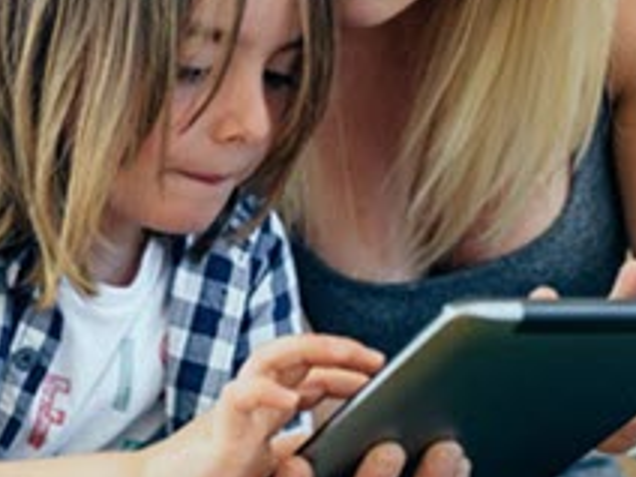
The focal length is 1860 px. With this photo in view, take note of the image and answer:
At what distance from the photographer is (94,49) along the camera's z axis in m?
0.85

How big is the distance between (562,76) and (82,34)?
13.9 inches

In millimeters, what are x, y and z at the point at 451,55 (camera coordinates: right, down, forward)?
(81, -110, 1120)

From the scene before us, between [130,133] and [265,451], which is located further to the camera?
[130,133]

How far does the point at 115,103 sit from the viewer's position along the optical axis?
84 cm

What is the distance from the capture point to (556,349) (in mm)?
716

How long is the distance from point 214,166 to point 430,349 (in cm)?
23

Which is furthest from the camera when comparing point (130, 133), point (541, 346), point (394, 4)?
point (394, 4)

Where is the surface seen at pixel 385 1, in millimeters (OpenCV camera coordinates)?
(36, -128, 999)

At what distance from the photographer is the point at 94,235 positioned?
36.1 inches

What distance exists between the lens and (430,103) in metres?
1.13

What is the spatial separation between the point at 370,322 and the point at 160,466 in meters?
0.40

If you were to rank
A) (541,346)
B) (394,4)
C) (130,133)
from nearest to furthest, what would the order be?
(541,346) < (130,133) < (394,4)

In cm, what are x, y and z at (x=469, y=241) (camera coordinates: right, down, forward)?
(9, 0, 114)

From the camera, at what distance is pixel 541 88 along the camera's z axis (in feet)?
3.59

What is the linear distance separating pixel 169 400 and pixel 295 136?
0.16m

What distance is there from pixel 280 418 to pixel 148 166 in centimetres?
21

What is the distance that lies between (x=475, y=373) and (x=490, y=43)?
1.42ft

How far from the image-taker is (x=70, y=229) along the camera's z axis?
2.80ft

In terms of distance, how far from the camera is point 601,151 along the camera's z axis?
3.85ft

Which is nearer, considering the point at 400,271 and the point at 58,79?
the point at 58,79

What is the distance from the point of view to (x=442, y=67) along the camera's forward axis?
113 cm

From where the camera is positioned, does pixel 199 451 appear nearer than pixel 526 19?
Yes
